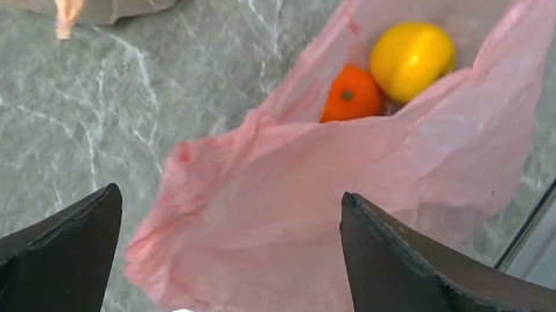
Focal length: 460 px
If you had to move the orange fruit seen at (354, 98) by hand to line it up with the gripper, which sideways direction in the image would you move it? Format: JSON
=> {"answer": "left"}
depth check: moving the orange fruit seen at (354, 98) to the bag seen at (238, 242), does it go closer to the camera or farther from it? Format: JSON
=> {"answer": "closer"}
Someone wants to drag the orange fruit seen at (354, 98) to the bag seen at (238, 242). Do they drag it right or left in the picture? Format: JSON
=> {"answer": "left"}
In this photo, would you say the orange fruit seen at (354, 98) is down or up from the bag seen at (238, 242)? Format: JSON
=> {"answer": "up"}
